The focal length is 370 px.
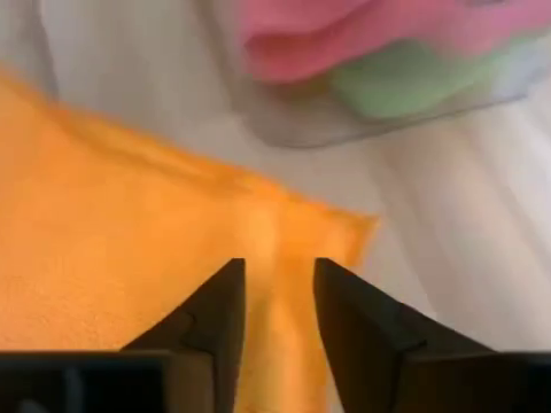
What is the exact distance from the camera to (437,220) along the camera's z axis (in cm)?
15.2

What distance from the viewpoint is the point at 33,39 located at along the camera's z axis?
0.166 metres

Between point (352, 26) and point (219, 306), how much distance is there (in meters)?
0.098

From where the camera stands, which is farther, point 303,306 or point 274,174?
point 274,174

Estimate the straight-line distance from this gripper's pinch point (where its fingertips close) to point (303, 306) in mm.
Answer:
27

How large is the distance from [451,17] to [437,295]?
0.094m

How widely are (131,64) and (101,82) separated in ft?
0.052

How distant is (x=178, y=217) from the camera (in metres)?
0.137

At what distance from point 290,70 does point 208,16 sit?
2.95 inches

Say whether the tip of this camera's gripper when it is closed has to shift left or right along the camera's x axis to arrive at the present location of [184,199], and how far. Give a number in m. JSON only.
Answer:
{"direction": "left", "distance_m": 0.038}

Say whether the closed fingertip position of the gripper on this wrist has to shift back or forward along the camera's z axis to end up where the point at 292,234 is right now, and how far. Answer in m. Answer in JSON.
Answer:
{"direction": "forward", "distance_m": 0.031}

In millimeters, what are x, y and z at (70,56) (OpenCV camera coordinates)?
(-95, -69, 165)

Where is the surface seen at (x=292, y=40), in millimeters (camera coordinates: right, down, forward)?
(5, -57, 128)

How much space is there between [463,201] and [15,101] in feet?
0.622

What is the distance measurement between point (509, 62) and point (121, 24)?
0.187 meters

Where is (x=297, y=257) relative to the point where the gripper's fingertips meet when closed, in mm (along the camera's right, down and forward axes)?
(5, 0, 28)

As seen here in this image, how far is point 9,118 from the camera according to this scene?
143 mm

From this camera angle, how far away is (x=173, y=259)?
13.1 centimetres

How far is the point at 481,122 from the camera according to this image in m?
0.172

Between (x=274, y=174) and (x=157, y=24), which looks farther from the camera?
(x=157, y=24)

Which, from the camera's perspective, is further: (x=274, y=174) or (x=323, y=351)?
(x=274, y=174)

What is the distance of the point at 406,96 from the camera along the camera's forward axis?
157 mm

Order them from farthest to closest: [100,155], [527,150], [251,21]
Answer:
[527,150] > [100,155] > [251,21]

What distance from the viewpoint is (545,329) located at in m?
0.141

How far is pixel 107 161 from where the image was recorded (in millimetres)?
143

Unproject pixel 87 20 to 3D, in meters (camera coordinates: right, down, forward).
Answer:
(-0.091, -0.091, 0.173)

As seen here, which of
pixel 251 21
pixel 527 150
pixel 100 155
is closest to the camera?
pixel 251 21
